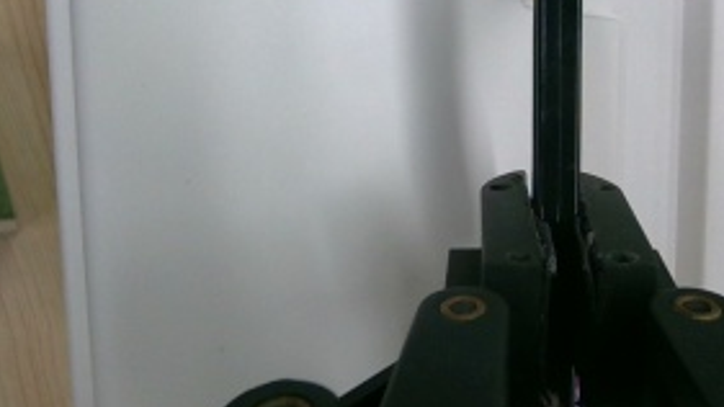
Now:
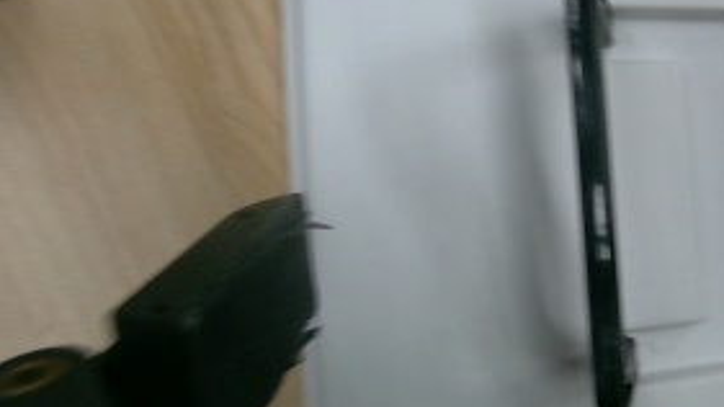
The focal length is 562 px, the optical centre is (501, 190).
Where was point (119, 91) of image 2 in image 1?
[61, 308]
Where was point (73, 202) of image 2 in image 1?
[8, 382]
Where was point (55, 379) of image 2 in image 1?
on the gripper
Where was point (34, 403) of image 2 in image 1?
on the gripper
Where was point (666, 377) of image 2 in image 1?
out of view
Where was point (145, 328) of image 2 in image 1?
on the gripper
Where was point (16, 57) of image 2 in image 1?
out of view
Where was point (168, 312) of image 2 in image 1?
on the gripper
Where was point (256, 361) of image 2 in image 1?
on the gripper
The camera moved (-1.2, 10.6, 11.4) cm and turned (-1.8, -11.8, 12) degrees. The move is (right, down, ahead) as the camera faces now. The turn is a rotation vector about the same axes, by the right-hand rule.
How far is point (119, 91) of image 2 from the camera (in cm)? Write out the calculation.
Same point in image 1: (61, 308)
Lens distortion: small
Without the rotation = (61, 308) rotated by (1.8, 11.8, -12) degrees = (252, 344)
Shift in y = 344 - 91 = 253 px
Pixels from centre = 344 - 190 = 154 px
Depth = (focal length · move down - pixels from centre · move ahead) / shift = (562 · 10.6 - 154 · 11.4) / 253 = (5957.2 - 1755.6) / 253 = 4201.6 / 253 = 16.6 cm
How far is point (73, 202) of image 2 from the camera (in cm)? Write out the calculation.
Same point in image 1: (8, 382)
Lens distortion: small
Without the rotation = (8, 382) rotated by (1.8, 11.8, -12) degrees = (226, 412)
Shift in y = 412 - 202 = 210 px
Pixels from centre = 412 - 190 = 222 px
Depth = (focal length · move down - pixels from centre · move ahead) / shift = (562 · 10.6 - 222 · 11.4) / 210 = (5957.2 - 2530.8) / 210 = 3426.4 / 210 = 16.3 cm
